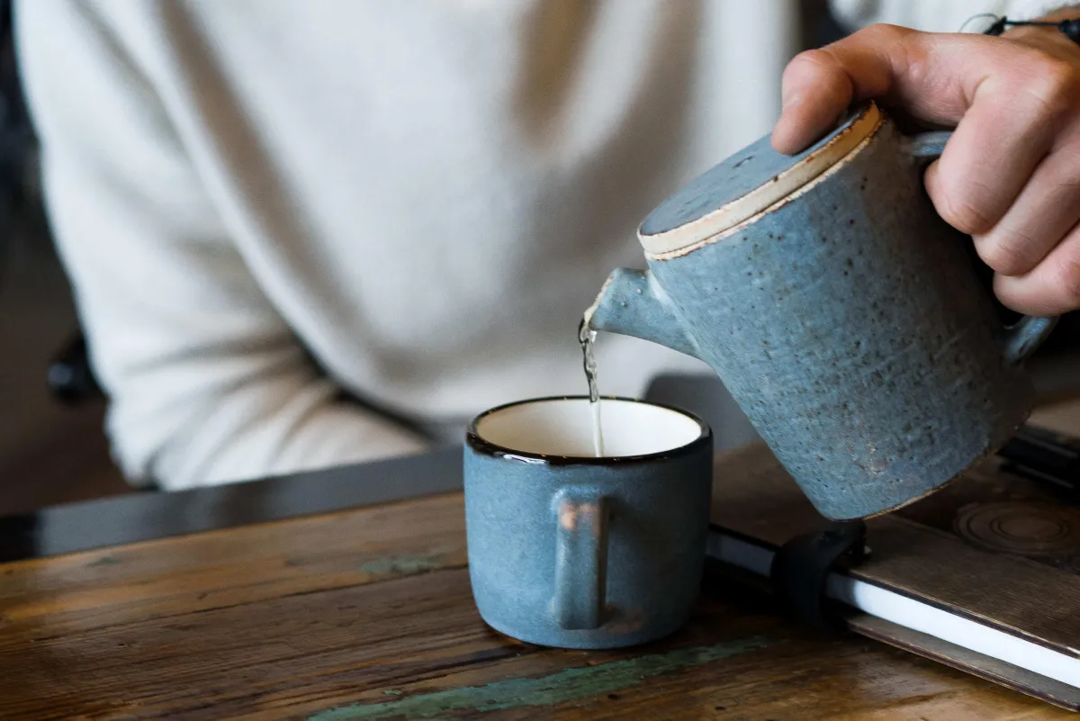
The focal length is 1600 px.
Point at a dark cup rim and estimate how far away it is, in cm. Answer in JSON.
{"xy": [584, 460], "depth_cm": 54.1}
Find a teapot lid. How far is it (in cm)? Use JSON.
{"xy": [747, 184], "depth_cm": 51.3}
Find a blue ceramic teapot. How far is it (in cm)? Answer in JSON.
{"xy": [835, 314], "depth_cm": 51.7}
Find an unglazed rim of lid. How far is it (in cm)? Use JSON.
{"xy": [767, 189], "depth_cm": 50.5}
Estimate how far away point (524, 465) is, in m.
0.545
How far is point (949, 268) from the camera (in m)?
0.532
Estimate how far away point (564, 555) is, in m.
0.539
